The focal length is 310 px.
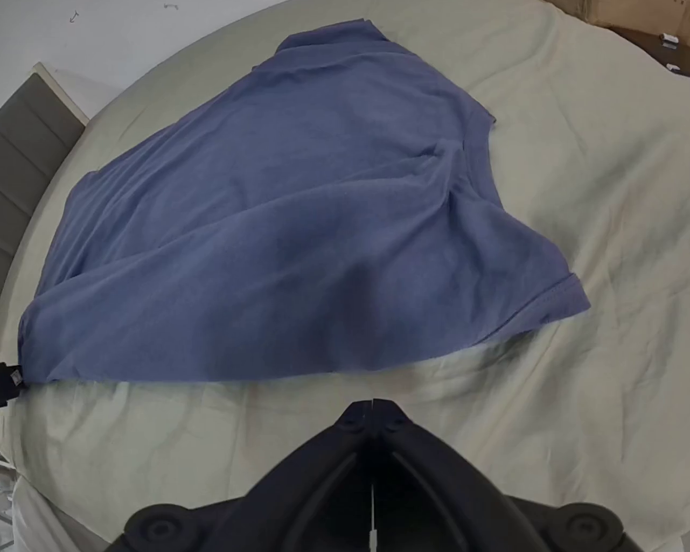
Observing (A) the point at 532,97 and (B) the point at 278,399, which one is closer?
(B) the point at 278,399

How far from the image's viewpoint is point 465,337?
146mm

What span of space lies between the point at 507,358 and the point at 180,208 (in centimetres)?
30.2

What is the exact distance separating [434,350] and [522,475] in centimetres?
8.0

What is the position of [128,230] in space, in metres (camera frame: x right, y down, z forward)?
(-0.250, -0.052, 0.295)

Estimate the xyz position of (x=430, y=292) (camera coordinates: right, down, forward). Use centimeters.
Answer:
(4.6, 0.9, 16.2)

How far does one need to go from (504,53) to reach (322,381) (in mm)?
379

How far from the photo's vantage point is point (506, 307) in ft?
0.463

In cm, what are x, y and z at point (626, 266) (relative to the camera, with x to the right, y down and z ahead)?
(17.1, -0.6, 13.4)

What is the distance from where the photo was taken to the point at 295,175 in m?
0.240

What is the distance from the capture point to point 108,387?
21.0 cm

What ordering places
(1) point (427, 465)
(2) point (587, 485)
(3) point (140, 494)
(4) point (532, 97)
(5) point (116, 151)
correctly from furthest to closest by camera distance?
(5) point (116, 151) > (4) point (532, 97) > (3) point (140, 494) > (2) point (587, 485) > (1) point (427, 465)

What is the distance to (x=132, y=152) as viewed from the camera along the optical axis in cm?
40.5

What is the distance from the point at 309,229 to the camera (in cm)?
18.2

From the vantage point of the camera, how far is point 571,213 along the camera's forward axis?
15.8 centimetres

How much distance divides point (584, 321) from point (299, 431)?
0.552 ft

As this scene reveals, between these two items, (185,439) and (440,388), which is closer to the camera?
(440,388)

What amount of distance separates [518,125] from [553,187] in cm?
7.0

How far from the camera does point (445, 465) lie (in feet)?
0.204

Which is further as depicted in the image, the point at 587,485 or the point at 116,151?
the point at 116,151

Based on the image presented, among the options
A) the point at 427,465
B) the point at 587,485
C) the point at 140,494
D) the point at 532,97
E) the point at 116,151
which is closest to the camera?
the point at 427,465

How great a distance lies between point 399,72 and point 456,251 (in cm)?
22.2

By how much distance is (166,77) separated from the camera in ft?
1.964
